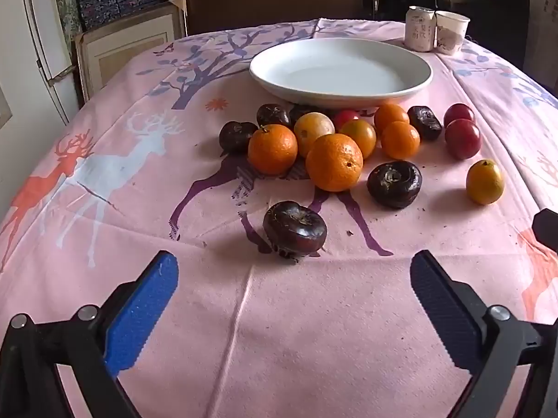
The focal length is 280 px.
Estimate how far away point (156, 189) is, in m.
0.252
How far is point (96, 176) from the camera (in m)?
0.270
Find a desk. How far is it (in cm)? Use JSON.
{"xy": [297, 356], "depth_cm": 13.4}
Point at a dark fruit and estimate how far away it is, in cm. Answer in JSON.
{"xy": [294, 228], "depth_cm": 17.2}
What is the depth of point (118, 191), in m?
0.252
